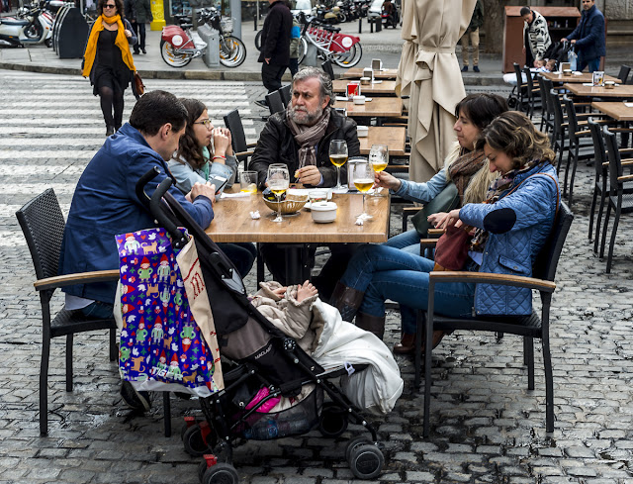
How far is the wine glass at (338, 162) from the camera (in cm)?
522.7
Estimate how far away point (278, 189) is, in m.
4.641
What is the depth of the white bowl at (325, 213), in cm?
455.5
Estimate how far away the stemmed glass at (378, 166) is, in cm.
512.1
